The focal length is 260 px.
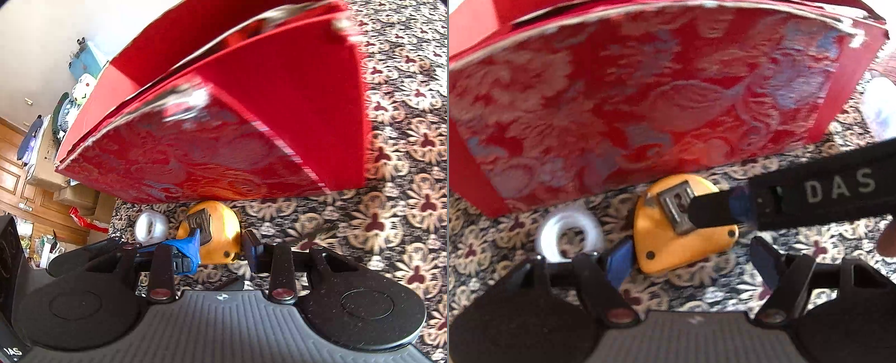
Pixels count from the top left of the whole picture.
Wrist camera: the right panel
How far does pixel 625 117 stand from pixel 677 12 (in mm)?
55

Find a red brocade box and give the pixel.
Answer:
[638,100]

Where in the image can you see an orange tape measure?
[686, 245]

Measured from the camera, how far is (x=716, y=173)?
18.4 centimetres

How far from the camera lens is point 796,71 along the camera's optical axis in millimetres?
114

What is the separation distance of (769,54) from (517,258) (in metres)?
0.19

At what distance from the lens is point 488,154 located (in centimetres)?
10.5

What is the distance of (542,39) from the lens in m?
0.07

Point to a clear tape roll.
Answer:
[571, 235]

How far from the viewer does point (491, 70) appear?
0.227 feet

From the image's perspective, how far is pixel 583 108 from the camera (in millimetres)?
103

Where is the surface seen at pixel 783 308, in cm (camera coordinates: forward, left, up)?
(6.0, -3.0, -3.6)

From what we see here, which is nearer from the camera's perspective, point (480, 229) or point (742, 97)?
point (742, 97)

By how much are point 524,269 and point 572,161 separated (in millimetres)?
68

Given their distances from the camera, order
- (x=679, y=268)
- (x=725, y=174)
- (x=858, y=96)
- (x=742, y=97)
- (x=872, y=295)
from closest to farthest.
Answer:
1. (x=872, y=295)
2. (x=742, y=97)
3. (x=679, y=268)
4. (x=725, y=174)
5. (x=858, y=96)

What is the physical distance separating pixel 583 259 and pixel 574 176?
65 mm

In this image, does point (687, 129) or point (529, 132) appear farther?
point (687, 129)

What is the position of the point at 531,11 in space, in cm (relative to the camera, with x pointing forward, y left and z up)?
(18.9, 14.8, 16.9)

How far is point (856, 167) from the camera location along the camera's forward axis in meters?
0.07

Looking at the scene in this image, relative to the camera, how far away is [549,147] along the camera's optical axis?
117 mm
